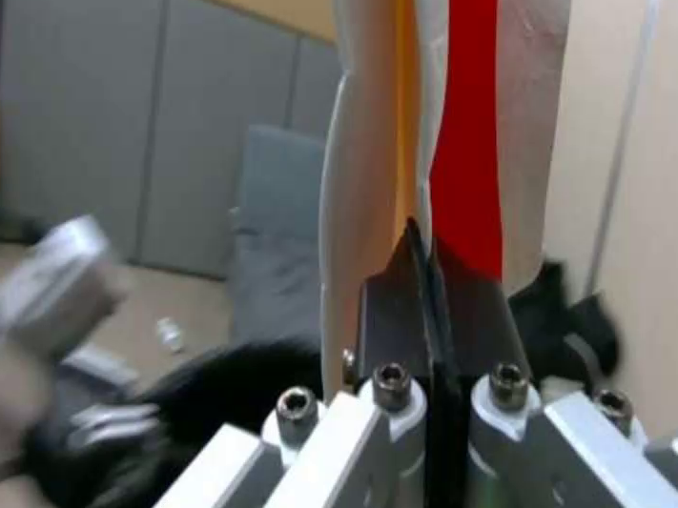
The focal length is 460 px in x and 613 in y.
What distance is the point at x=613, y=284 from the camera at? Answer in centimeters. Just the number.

98.2

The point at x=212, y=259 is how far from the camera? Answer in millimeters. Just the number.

2198

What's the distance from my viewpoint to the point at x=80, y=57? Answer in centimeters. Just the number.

198.6

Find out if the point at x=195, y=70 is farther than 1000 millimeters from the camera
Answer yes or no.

Yes.

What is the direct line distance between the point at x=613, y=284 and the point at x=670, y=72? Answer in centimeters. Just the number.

34.7

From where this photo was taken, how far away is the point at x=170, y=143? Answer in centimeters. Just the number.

209.1

